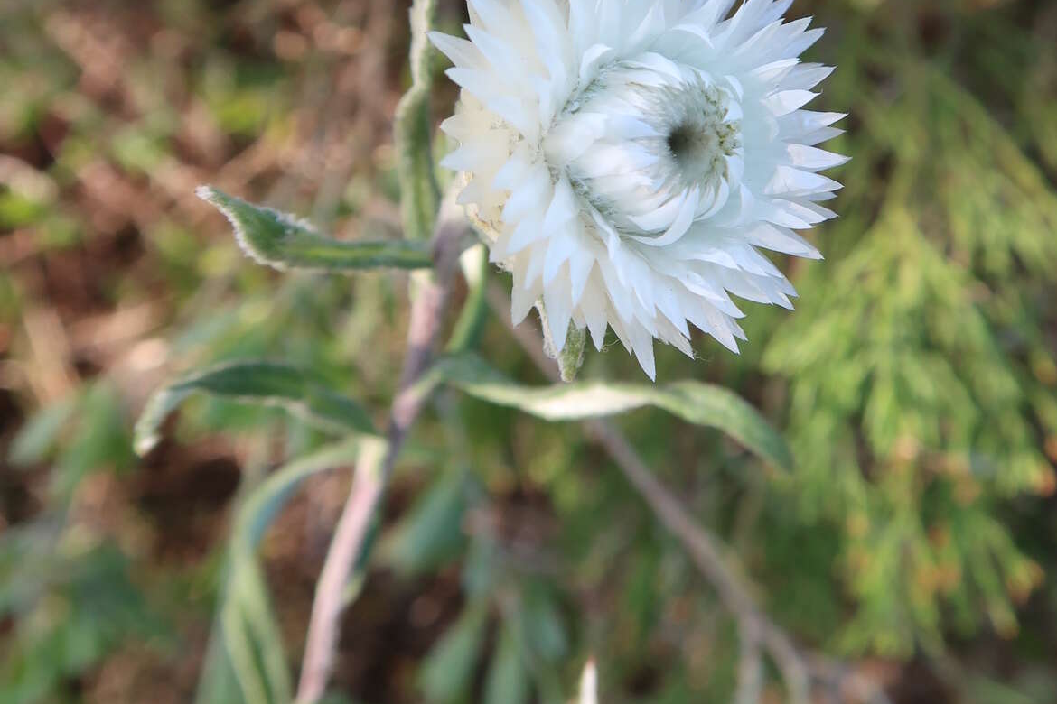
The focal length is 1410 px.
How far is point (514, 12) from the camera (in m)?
0.099
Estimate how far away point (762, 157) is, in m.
0.107
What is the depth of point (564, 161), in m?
0.099
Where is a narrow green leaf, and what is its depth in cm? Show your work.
Location: (623, 400)
Endpoints: (434, 370), (786, 440)
Apparent size = √((786 − 434)² + (440 − 370)²) = 359 px
True size ≈ 2.8 cm
Distance = focal length × true size ÷ apparent size = 1410 × 2.8 ÷ 359 = 11.0 cm
